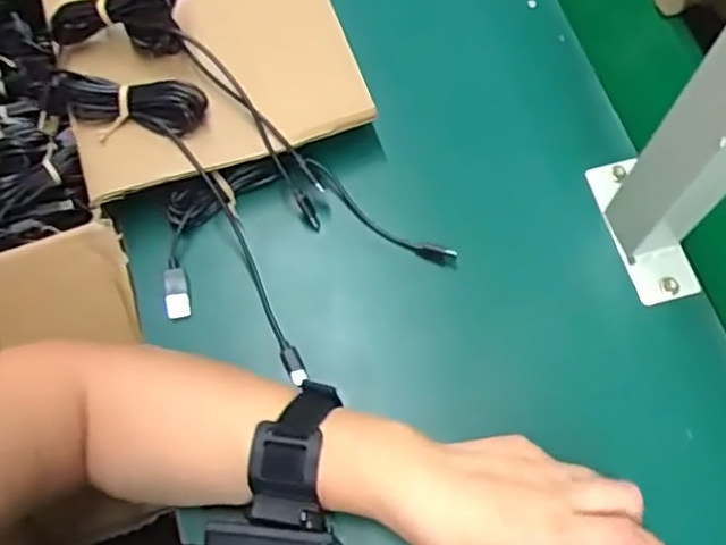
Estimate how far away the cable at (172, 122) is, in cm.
45.9
